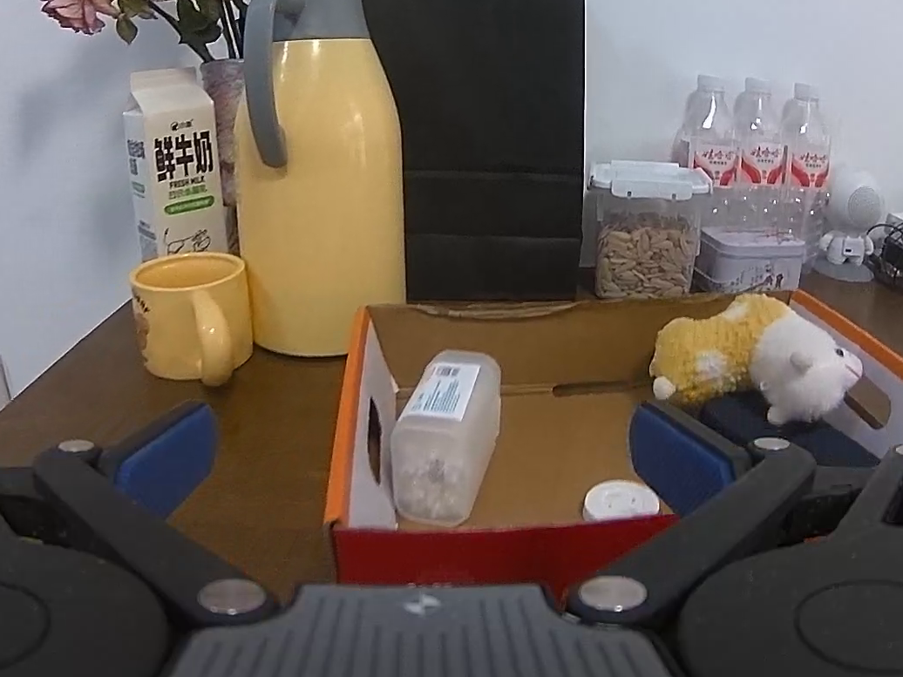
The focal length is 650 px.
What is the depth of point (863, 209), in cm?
64.1
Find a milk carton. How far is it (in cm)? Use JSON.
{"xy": [173, 174], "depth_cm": 56.0}
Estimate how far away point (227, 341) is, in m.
0.433
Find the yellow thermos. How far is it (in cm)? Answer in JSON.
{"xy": [316, 187], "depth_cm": 48.0}
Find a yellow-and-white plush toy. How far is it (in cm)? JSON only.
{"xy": [761, 357], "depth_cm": 35.4}
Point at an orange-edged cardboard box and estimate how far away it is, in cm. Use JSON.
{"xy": [347, 431], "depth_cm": 27.9}
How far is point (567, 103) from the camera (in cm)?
58.6
